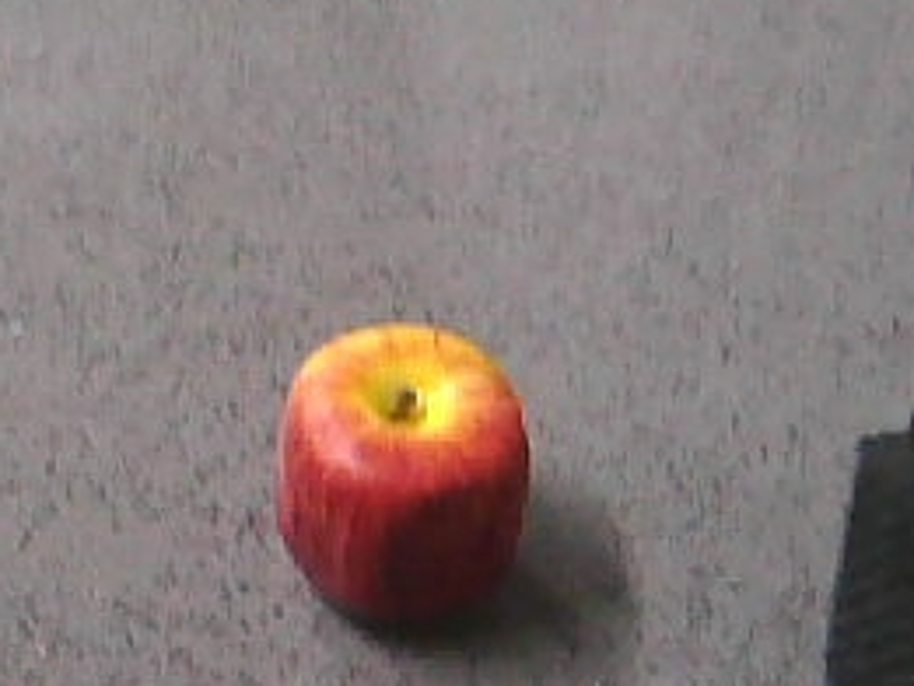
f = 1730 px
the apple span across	0.062 m
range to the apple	0.442 m
